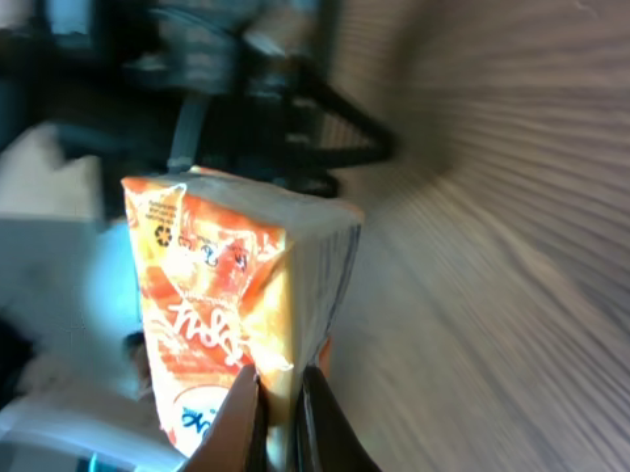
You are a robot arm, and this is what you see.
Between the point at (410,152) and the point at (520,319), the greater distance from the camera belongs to the point at (410,152).
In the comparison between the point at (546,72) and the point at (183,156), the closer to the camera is the point at (546,72).
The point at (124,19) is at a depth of 22.6 cm.
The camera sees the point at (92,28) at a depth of 21.9 cm.
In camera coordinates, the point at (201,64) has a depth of 25.0 cm.
